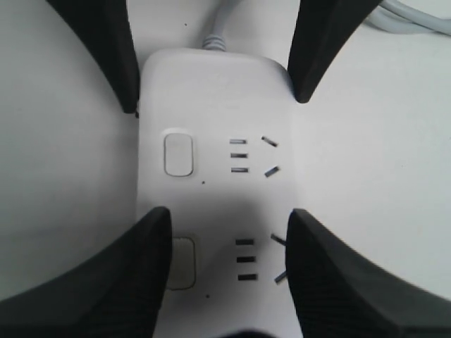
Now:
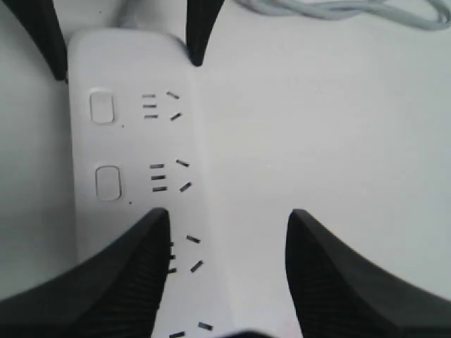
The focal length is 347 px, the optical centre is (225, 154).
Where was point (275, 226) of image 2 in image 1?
hidden
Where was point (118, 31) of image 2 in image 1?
[204, 54]
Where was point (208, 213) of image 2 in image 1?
hidden
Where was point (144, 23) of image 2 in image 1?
[233, 41]
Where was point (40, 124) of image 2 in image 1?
[102, 165]
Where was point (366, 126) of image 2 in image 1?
out of view
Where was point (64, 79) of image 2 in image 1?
[134, 112]
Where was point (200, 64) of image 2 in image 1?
[306, 101]
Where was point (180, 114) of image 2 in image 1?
[278, 168]
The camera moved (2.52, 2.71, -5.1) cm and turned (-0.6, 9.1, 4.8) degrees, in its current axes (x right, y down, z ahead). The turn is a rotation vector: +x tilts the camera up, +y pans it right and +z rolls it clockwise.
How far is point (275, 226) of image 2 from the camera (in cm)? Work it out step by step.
Same point in image 1: hidden, so can't triangulate
Depth by eye ≈ 23.7 cm
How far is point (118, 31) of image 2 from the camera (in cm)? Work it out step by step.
Same point in image 1: (204, 54)
Lens distortion: small
Without the rotation = (204, 54) rotated by (0.6, -9.1, -4.8) degrees = (139, 52)
Shift in x = 139 - 118 = 21 px
Pixels from centre = 139 - 225 = -86 px
Depth = (focal length * move right - pixels from centre * move ahead) / shift = (347 * 2.52 - (-86) * (-5.1)) / 21 = (874.44 - 438.6) / 21 = 435.84 / 21 = 20.8 cm
